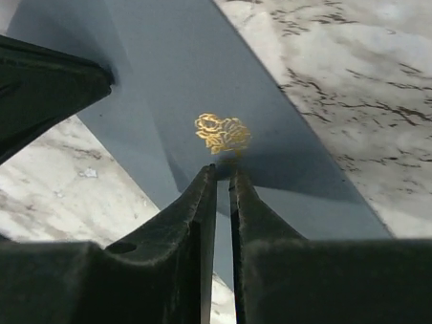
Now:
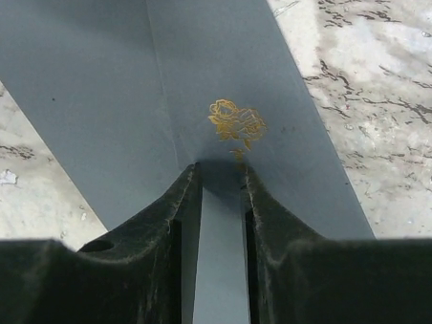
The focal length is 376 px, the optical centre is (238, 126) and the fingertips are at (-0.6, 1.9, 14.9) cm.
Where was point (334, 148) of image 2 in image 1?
[324, 151]
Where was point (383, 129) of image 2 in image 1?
[367, 132]
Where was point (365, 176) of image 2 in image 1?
[361, 178]
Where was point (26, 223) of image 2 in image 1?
[111, 206]
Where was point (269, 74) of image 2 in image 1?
[243, 85]
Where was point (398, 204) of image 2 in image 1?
[403, 207]
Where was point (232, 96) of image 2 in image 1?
[213, 109]
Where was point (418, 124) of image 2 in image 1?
[404, 127]
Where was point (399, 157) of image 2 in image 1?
[392, 160]
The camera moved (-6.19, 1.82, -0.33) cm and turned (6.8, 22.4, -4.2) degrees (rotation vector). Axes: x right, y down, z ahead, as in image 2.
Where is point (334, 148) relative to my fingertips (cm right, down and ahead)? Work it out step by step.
Same point in image 1: (324, 151)
Lens distortion: small
Without the rotation = (324, 151) rotated by (-6.8, -22.4, 4.2) degrees = (171, 197)
Parallax in x = 171 - 334 = -163 px
Pixels from centre = 171 - 238 = -67 px
Depth = (focal length * move right - pixels from centre * move ahead) / parallax = (376 * (-6.19) - (-67) * (-0.33)) / (-163) = (-2327.44 - 22.11) / (-163) = -2349.55 / (-163) = 14.4 cm
Right of the camera = (x - centre x) * depth / focal length = (334 - 238) * 14.4 / 376 = 3.7 cm
Down from the camera = (y - centre y) * depth / focal length = (148 - 126) * 14.4 / 376 = 0.8 cm
From the fingertips = (right, down, depth) - fingertips = (3.7, 0.8, 14.4) - (-0.6, 1.9, 14.9) = (4.3, -1.1, -0.5) cm
If I closed now, would that point be between the fingertips? maybe
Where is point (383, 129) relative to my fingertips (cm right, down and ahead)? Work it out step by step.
Same point in image 1: (367, 132)
Lens distortion: small
Without the rotation = (367, 132) rotated by (-6.8, -22.4, 4.2) degrees = (213, 180)
Parallax in x = 213 - 383 = -170 px
Pixels from centre = 213 - 238 = -25 px
Depth = (focal length * move right - pixels from centre * move ahead) / parallax = (376 * (-6.19) - (-25) * (-0.33)) / (-170) = (-2327.44 - 8.25) / (-170) = -2335.69 / (-170) = 13.7 cm
Right of the camera = (x - centre x) * depth / focal length = (383 - 238) * 13.7 / 376 = 5.3 cm
Down from the camera = (y - centre y) * depth / focal length = (129 - 126) * 13.7 / 376 = 0.1 cm
From the fingertips = (right, down, depth) - fingertips = (5.3, 0.1, 13.7) - (-0.6, 1.9, 14.9) = (5.9, -1.8, -1.2) cm
If I closed now, would that point be between the fingertips? no
